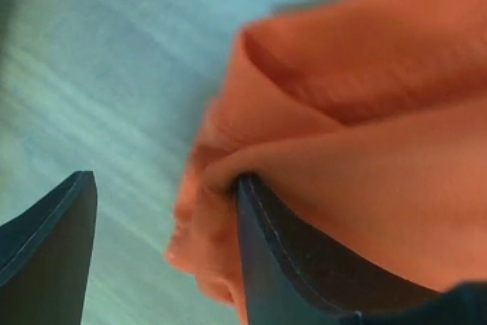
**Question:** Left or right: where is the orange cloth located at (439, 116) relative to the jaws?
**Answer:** right

